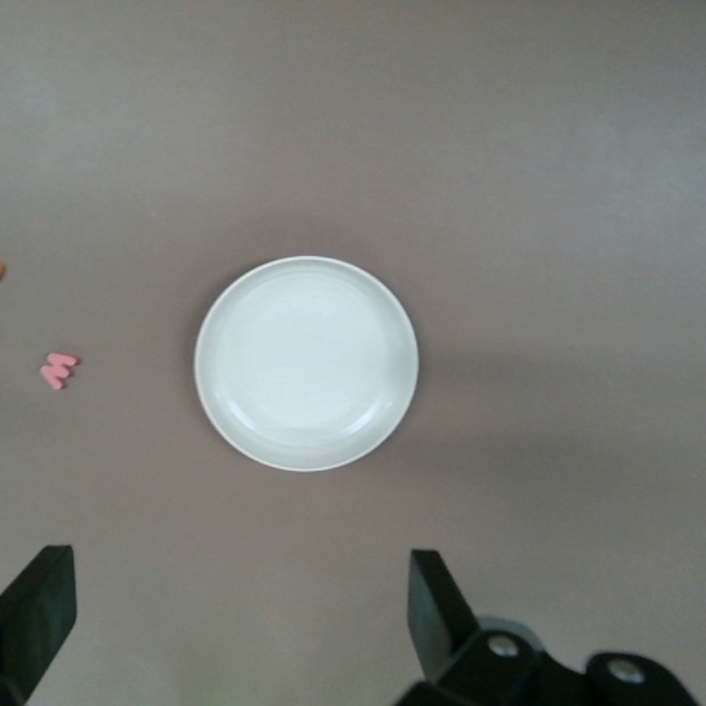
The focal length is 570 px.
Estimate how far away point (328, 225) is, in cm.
50.4
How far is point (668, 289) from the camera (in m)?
0.515
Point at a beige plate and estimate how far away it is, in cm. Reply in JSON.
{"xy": [306, 364], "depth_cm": 52.8}
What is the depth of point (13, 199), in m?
0.500
